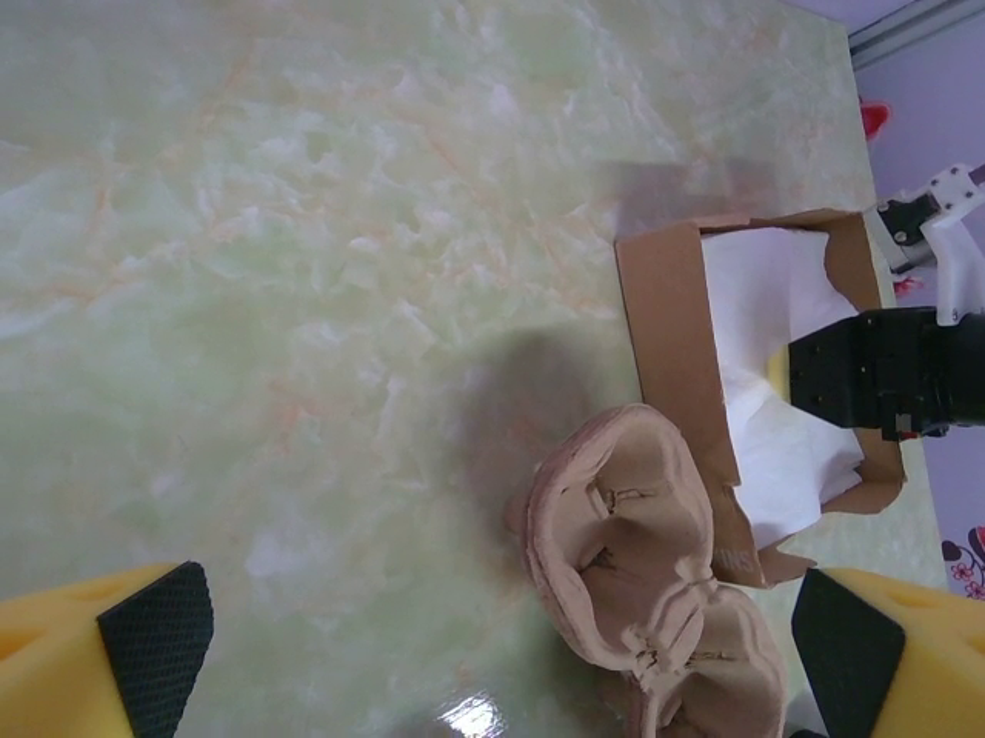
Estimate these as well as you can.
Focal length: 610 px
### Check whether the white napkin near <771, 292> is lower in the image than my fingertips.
no

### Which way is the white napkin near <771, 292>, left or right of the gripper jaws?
right

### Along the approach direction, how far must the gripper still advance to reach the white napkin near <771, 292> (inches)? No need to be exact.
13

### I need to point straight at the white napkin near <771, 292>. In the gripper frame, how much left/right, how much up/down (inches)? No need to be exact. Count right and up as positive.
(7, -3)

